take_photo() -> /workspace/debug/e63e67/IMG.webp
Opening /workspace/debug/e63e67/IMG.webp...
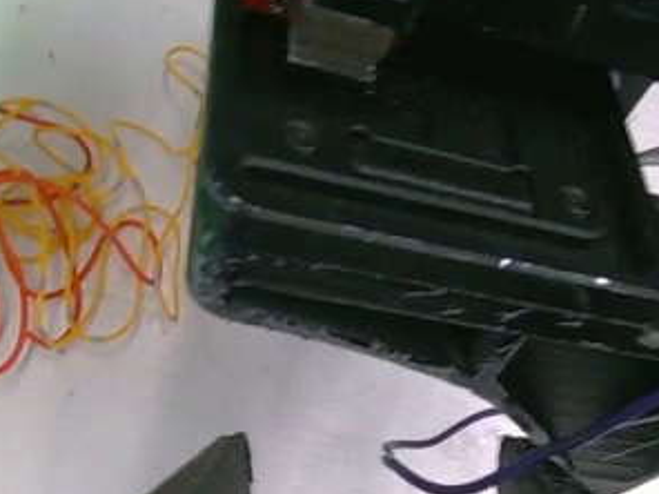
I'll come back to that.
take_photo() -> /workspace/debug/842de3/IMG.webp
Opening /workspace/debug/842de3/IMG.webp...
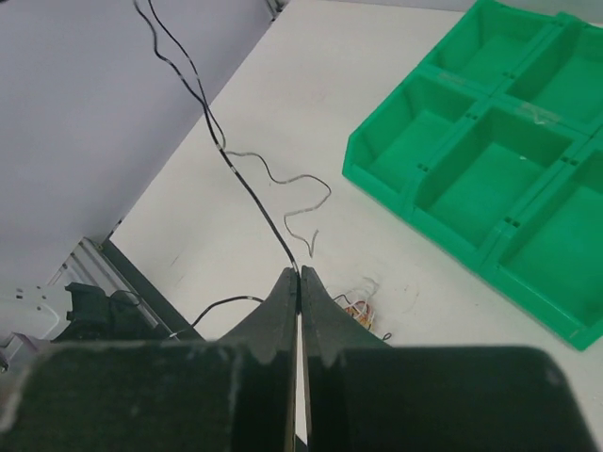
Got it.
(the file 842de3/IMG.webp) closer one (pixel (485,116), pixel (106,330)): pixel (485,116)
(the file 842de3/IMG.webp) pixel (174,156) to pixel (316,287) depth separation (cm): 68.8
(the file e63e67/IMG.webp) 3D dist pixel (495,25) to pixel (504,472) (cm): 7.4
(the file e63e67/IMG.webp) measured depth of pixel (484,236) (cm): 8.5
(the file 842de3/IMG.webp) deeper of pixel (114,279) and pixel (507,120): pixel (114,279)
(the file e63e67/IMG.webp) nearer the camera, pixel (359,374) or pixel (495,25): pixel (495,25)
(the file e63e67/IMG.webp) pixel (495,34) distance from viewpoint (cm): 9.5
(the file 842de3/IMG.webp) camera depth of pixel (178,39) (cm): 79.2
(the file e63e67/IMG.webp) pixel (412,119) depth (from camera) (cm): 9.1
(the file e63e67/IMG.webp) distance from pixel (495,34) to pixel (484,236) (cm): 2.4
